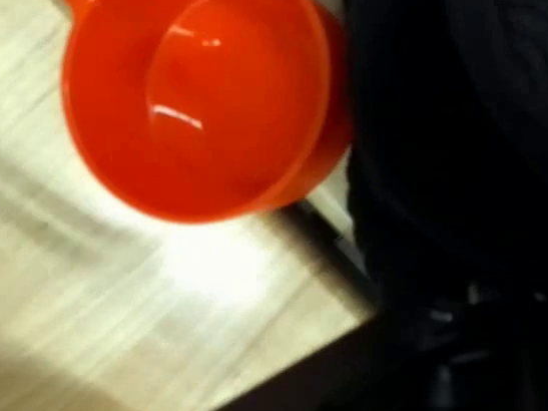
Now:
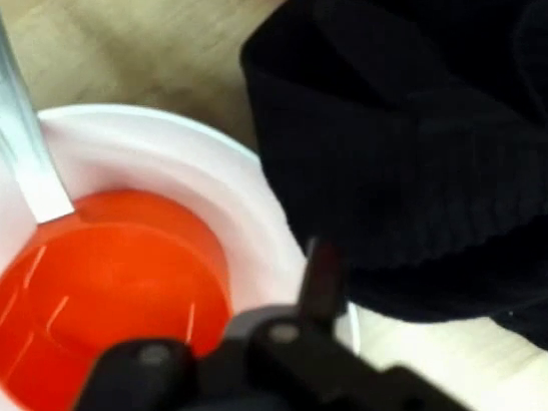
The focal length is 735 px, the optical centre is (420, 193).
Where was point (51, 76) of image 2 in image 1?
out of view
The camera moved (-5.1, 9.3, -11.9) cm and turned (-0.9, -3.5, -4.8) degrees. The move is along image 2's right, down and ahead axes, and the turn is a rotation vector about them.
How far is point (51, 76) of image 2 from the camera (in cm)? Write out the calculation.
Same point in image 1: out of view, so can't triangulate
Depth by eye ≈ 32.0 cm
